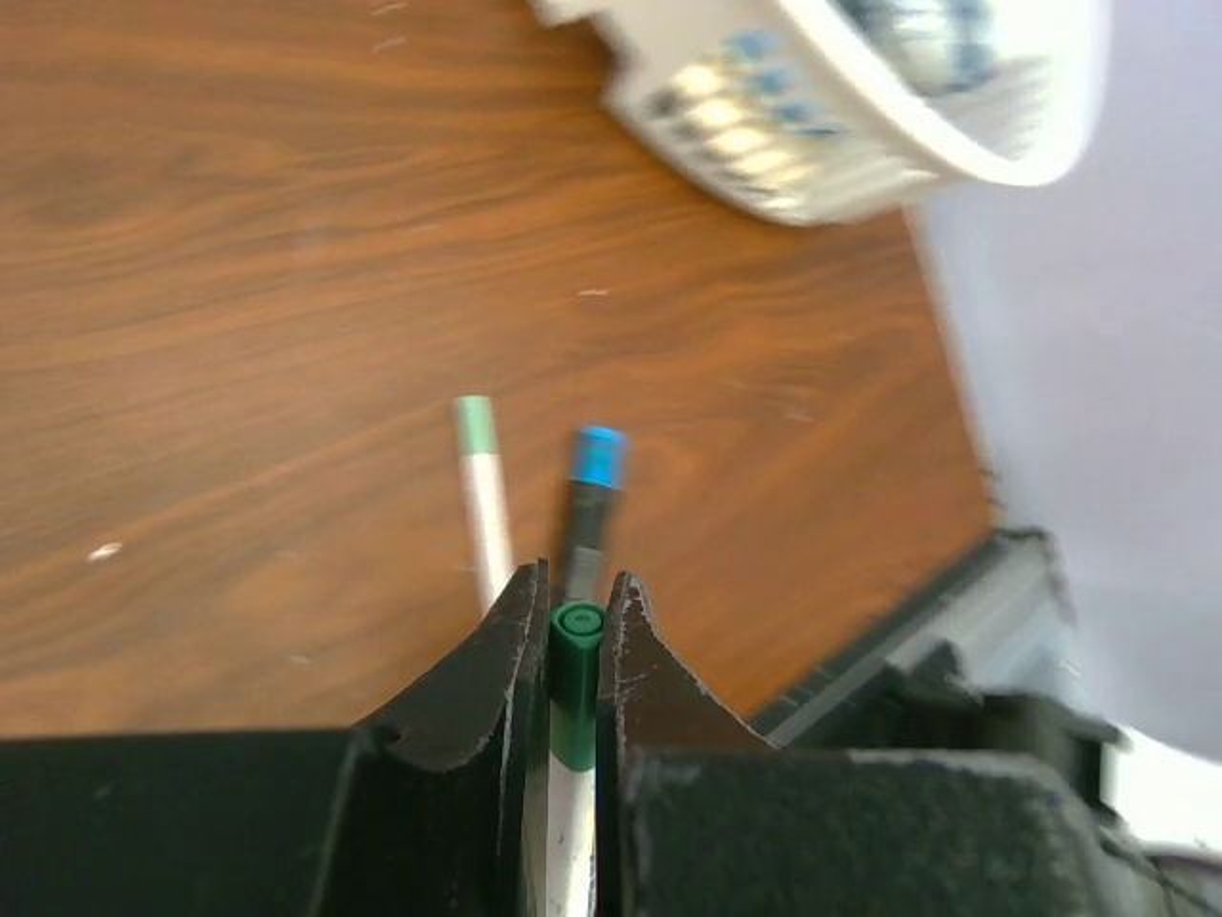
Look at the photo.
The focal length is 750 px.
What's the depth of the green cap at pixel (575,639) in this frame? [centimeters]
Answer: 11.5
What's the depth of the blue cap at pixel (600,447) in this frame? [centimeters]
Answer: 41.4
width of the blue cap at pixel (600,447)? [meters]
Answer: 0.026
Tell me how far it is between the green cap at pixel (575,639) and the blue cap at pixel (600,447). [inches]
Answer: 11.9
